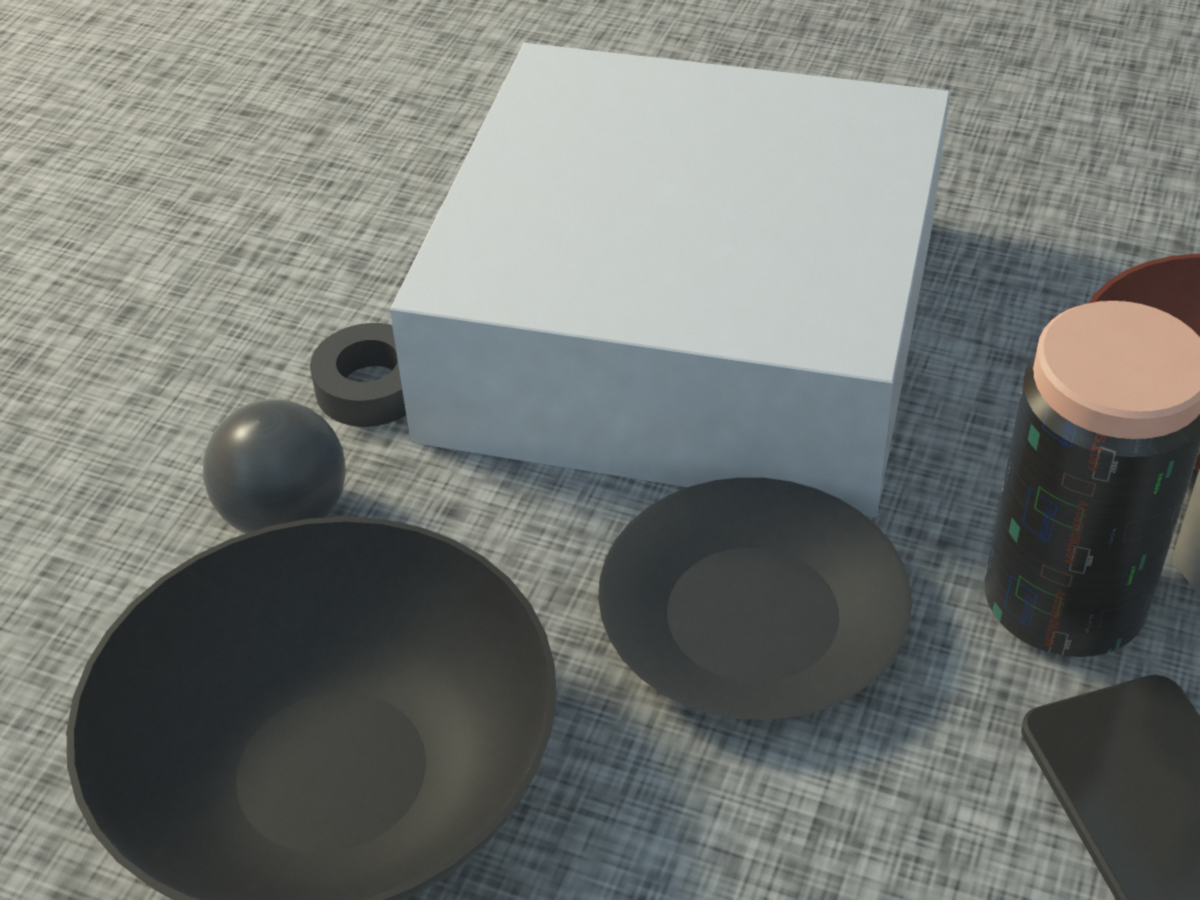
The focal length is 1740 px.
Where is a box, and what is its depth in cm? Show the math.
Location: (676, 273)
Opposite edges: (432, 226), (916, 305)
Span in pixels = sqrt((916 - 432)^2 + (305 - 226)^2) = 490 px
Actual span ≈ 23.8 cm
Distance = focal length * actual span / span in pixels = 1740 * 23.8 / 490 = 84.5 cm
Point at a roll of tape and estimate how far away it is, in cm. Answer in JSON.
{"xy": [349, 359], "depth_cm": 91.3}
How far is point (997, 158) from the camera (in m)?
1.031
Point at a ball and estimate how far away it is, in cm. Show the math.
Location: (273, 465)
Opposite edges: (203, 476), (342, 449)
Span in pixels = sqrt((342 - 203)^2 + (476 - 449)^2) = 142 px
Actual span ≈ 6.4 cm
Distance = focal length * actual span / span in pixels = 1740 * 6.4 / 142 = 78.4 cm
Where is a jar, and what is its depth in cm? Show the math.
Location: (1095, 477)
Opposite edges: (1007, 461), (1184, 496)
Span in pixels = sqrt((1184 - 1007)^2 + (496 - 461)^2) = 180 px
Actual span ≈ 7.2 cm
Distance = focal length * actual span / span in pixels = 1740 * 7.2 / 180 = 69.6 cm
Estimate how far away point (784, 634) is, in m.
0.785
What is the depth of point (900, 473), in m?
0.857
